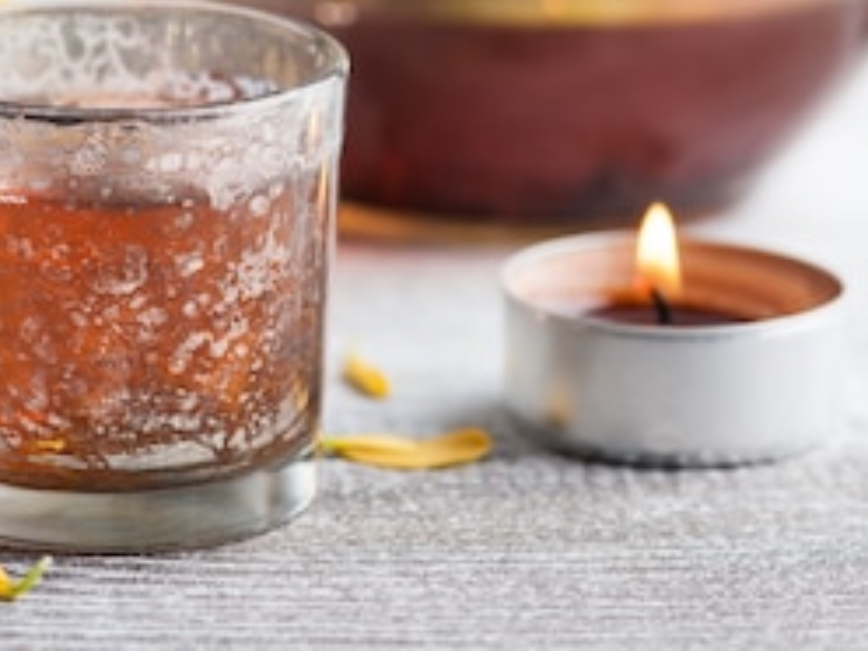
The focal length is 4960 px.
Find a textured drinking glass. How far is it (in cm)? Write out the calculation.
Position in the image: (106, 267)
Edges: (106, 547), (113, 8)
Size in pixels = sqrt((113 - 106)**2 + (547 - 8)**2) = 539 px
Actual size ~ 6.4 cm
Depth = focal length * actual size / size in pixels = 4960 * 6.4 / 539 = 58.9 cm
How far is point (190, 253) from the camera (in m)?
0.59
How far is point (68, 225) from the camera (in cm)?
58.5
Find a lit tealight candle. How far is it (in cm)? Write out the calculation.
Position in the image: (670, 348)
Edges: (509, 330), (841, 365)
Size in pixels = sqrt((841 - 509)**2 + (365 - 330)**2) = 334 px
Actual size ~ 4.2 cm
Depth = focal length * actual size / size in pixels = 4960 * 4.2 / 334 = 62.4 cm
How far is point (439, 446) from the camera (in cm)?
62.9
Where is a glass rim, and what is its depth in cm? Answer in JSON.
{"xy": [57, 113], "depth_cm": 58.3}
